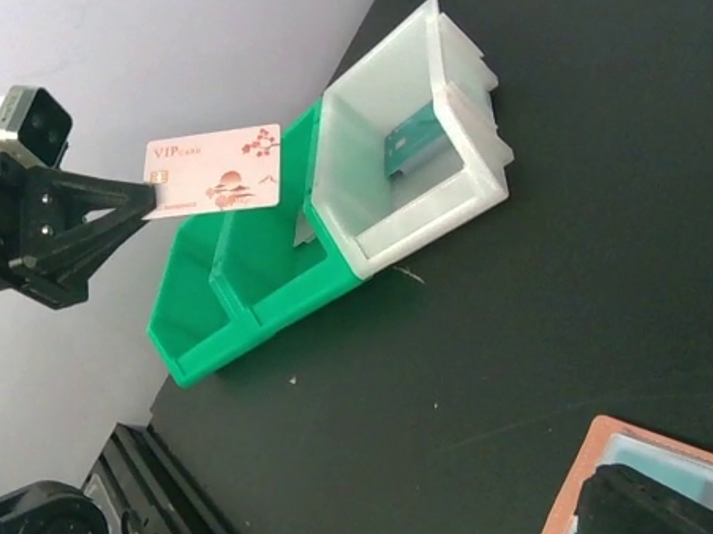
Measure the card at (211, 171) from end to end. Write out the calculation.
Real size ≈ 8.2 cm
Edge pixels: (145, 179), (278, 165)
Apparent size = √((278 - 145)² + (179 - 165)²) = 134 px
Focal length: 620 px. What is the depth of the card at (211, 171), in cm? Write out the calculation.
Distance from the camera = focal length · real size / apparent size = 620 · 8.2 / 134 = 37.9 cm
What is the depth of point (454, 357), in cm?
37.5
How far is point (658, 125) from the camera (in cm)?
33.6
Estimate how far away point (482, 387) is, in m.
0.35
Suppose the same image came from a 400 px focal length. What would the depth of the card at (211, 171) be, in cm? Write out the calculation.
Distance from the camera = focal length · real size / apparent size = 400 · 8.2 / 134 = 24.5 cm
